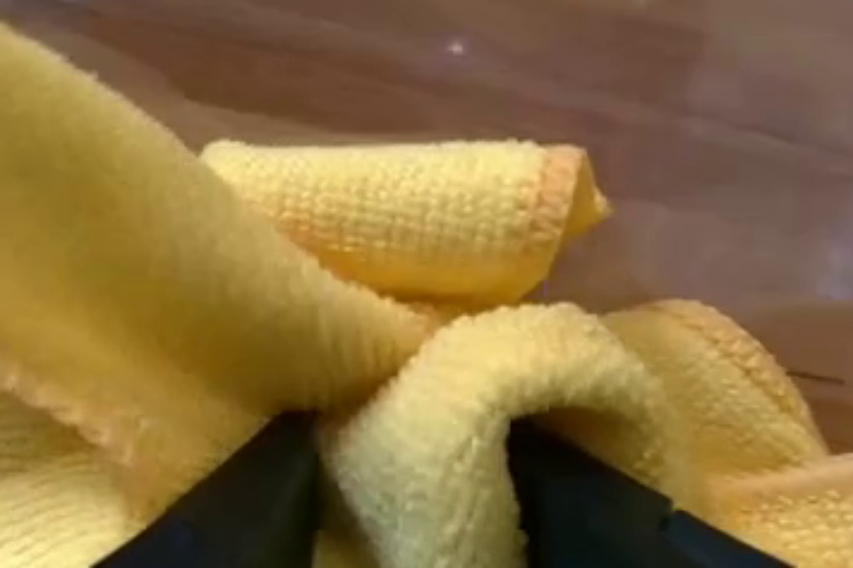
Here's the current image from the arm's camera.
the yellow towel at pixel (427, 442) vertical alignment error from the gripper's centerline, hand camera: 1.3 cm up
